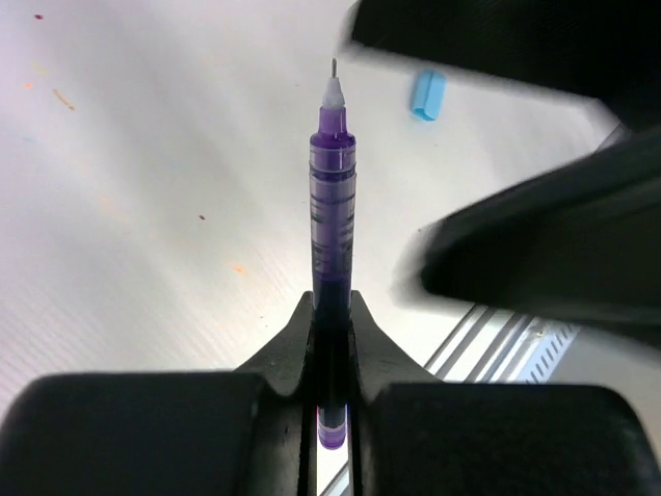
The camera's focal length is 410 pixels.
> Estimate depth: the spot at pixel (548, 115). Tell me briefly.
The depth is 0.444 metres.
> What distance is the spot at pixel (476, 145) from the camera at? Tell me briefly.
Roughly 0.386 metres.
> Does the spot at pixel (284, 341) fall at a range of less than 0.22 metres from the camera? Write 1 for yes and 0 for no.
1
